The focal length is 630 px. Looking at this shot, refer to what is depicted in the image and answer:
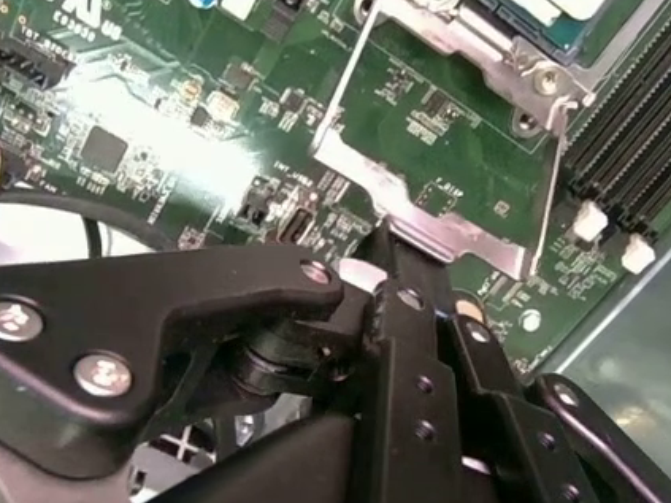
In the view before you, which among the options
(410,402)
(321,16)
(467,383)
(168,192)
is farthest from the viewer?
(168,192)

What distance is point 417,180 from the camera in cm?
19.4

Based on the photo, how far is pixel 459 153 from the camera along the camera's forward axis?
191 mm

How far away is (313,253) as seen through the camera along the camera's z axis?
12.2 centimetres

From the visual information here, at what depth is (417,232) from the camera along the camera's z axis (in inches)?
6.15

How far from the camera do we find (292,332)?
0.109m

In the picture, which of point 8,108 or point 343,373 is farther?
point 8,108

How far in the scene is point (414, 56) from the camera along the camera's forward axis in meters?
0.179

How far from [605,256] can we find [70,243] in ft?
0.587

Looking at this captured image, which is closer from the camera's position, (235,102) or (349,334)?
(349,334)

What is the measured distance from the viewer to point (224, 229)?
0.200 m

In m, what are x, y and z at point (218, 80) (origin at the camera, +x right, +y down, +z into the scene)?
(-0.033, -0.048, 0.181)

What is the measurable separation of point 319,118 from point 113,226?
0.228 feet

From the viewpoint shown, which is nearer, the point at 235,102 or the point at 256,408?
the point at 256,408

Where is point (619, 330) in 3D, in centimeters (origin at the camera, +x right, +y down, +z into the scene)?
(9.3, 2.6, 20.1)

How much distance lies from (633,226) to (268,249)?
0.410 ft

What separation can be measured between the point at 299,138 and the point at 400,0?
4.7 centimetres

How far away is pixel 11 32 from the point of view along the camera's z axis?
17.5cm

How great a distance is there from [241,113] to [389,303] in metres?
0.089

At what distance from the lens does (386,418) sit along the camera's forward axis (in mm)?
80

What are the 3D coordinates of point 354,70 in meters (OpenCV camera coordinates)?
(0.005, -0.050, 0.180)

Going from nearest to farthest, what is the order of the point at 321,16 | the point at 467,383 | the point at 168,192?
the point at 467,383
the point at 321,16
the point at 168,192
